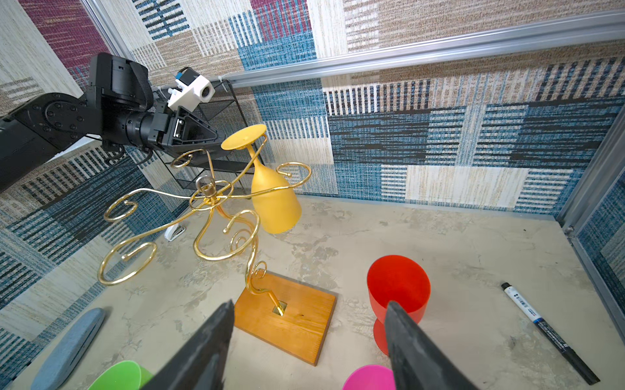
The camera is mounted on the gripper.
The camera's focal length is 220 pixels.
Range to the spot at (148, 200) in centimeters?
81.2 centimeters from the camera.
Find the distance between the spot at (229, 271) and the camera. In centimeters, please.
Roughly 59.5 centimeters from the viewpoint.
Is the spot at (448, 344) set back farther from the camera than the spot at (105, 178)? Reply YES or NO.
NO
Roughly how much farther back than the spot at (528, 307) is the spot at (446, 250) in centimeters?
About 12.7 centimeters further away.
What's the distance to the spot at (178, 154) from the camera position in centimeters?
It's roughly 36.2 centimeters from the lens.
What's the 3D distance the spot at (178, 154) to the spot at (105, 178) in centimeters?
It's about 54.4 centimeters.
